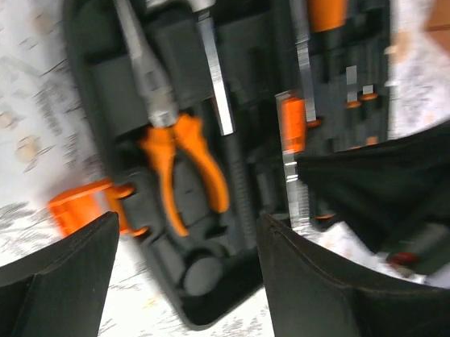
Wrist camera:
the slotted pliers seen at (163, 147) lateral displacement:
15 mm to the left
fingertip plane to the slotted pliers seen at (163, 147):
57 mm
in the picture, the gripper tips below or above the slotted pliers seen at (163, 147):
below
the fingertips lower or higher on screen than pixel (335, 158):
lower
